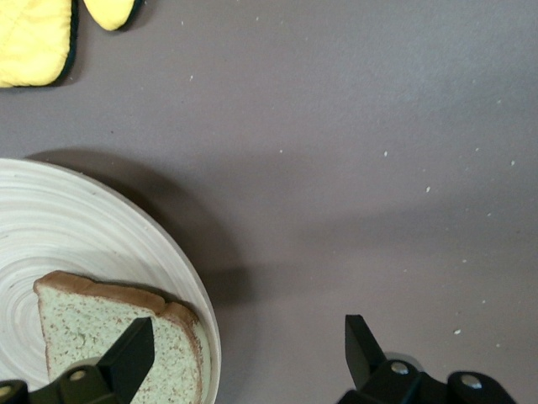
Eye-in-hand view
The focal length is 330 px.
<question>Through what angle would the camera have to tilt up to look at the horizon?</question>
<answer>approximately 76°</answer>
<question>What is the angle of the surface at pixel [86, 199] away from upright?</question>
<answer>approximately 63°</answer>
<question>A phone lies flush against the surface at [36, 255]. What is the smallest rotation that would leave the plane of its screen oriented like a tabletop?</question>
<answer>approximately 6°</answer>
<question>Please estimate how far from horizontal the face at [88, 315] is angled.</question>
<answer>approximately 3°</answer>
